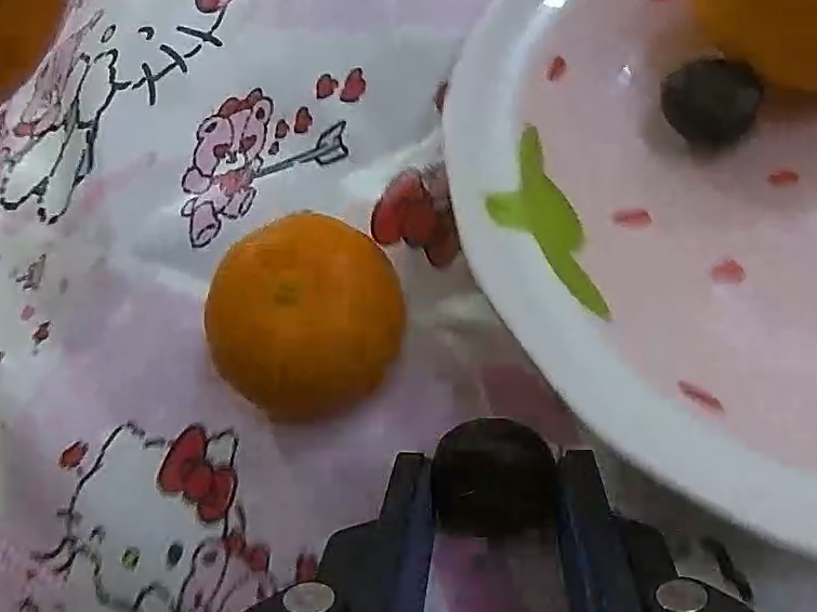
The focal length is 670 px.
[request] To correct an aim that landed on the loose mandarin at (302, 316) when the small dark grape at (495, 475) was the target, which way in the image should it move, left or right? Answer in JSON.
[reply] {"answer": "right"}
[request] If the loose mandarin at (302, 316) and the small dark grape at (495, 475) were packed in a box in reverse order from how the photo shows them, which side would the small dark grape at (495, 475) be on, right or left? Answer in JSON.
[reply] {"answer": "left"}
